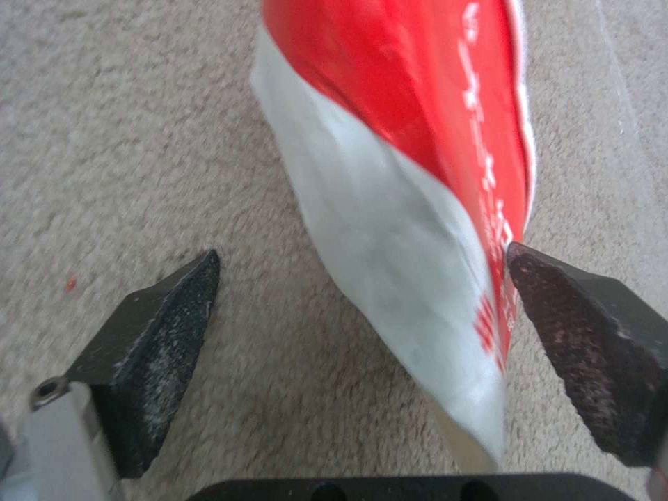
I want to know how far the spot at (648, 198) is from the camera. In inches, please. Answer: 8.4 inches
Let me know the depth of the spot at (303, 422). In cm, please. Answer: 13.1 centimeters
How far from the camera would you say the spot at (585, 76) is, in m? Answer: 0.201 meters
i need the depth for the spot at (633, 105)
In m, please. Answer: 0.215 meters
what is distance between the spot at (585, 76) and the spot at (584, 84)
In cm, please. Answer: 0.4 centimeters
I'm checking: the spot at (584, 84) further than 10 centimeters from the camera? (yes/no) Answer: Yes
